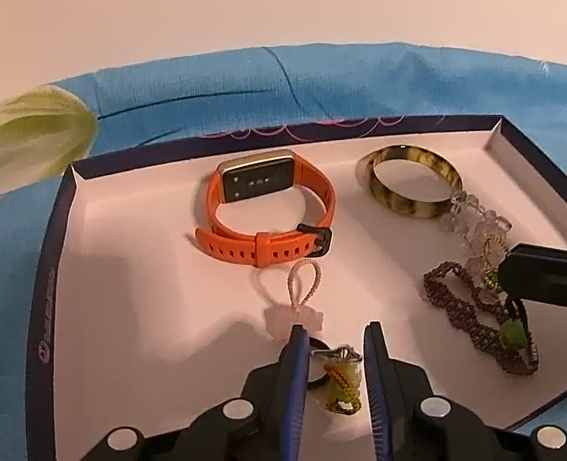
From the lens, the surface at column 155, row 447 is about 0.074 m away.
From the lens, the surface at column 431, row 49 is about 0.304 m away.
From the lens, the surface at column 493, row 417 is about 0.127 m away.
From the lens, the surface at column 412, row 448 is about 0.066 m away.
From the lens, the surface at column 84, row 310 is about 0.161 m away.
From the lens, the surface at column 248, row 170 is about 0.200 m away.
